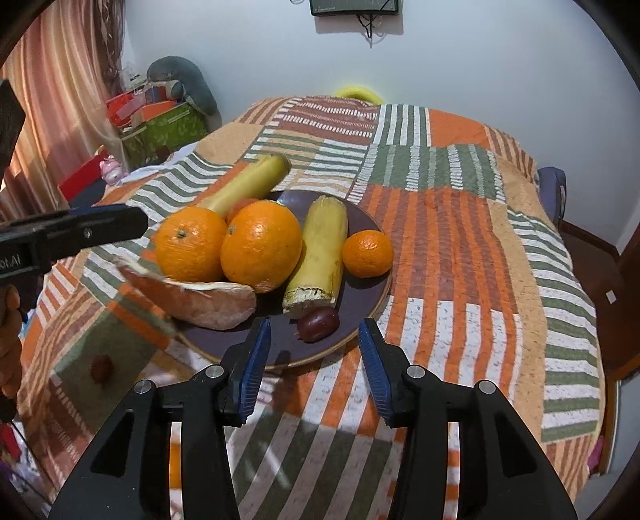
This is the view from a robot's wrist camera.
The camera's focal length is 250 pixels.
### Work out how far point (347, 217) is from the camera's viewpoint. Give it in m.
approximately 0.215 metres

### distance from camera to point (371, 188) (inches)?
approximately 12.2 inches

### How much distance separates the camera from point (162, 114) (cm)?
approximately 102.6 centimetres

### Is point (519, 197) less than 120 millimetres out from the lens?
no

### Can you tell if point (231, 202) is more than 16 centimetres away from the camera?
yes

